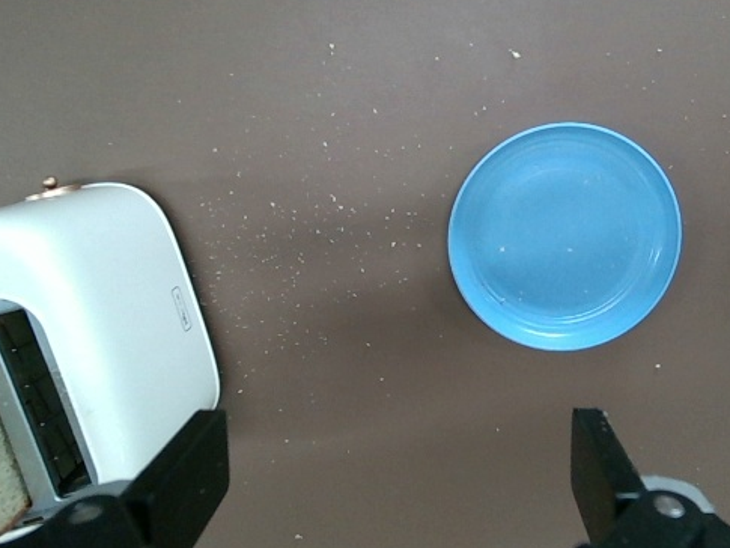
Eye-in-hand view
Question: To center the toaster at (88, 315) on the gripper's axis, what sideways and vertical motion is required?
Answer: 21.2 cm to the left, then 2.8 cm down.

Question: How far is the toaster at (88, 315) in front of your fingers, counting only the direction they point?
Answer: Roughly 20.0 cm.

